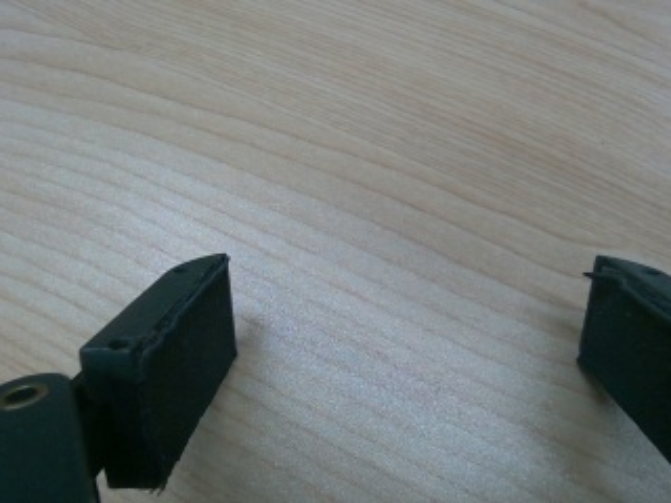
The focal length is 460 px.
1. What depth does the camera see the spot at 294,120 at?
approximately 5.3 inches
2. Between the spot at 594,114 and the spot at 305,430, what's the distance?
approximately 4.7 inches
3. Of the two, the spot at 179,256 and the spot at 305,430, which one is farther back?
the spot at 179,256
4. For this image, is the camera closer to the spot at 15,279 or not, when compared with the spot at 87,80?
yep
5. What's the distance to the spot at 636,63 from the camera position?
approximately 5.5 inches
